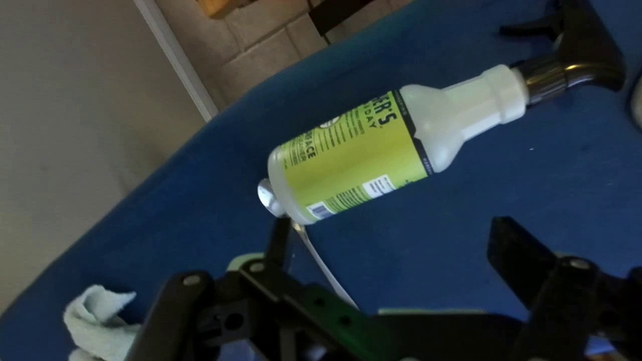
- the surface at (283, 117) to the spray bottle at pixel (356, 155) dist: 0.098 m
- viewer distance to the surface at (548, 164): 0.294 m
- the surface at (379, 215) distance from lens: 0.334 m
